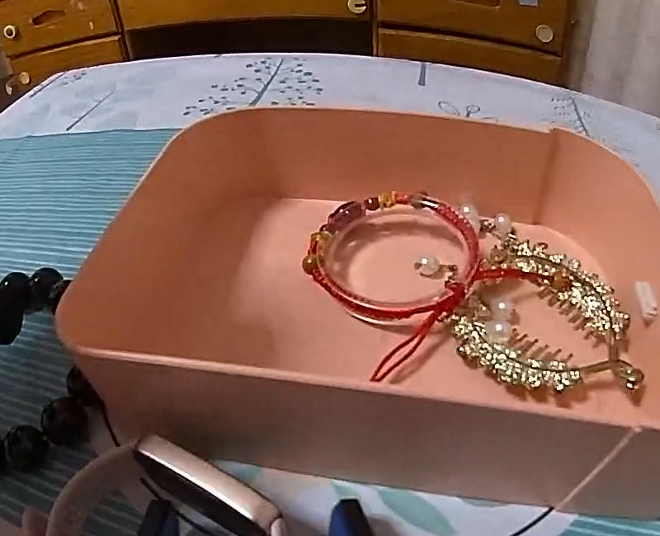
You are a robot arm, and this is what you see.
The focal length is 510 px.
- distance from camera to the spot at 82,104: 34cm
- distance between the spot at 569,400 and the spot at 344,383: 9cm
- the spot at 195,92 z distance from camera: 33cm
